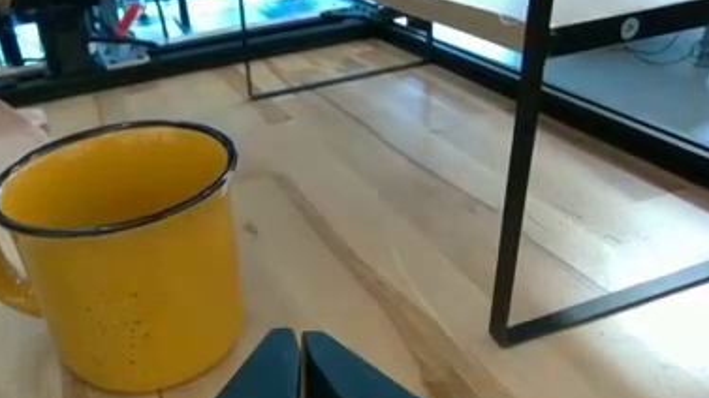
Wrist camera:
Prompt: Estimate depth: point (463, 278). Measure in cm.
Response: 36.1 centimetres

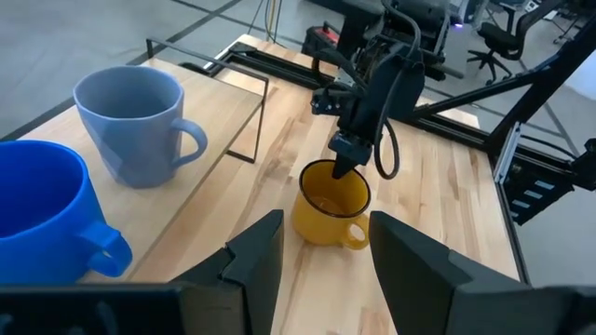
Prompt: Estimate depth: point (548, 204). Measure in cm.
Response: 91.8 centimetres

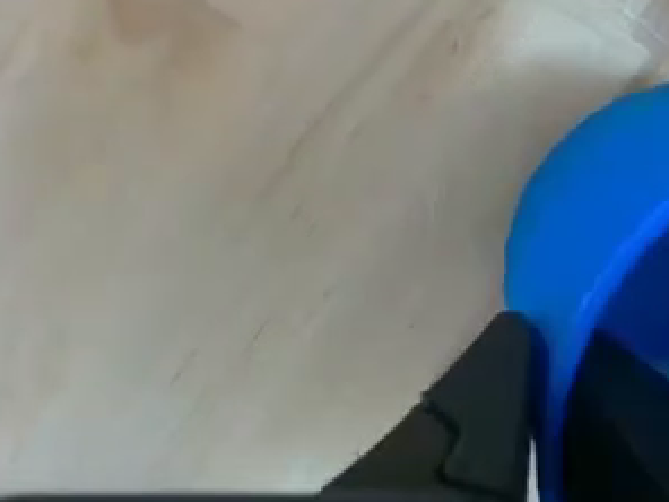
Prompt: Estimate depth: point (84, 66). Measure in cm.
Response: 18.1 centimetres

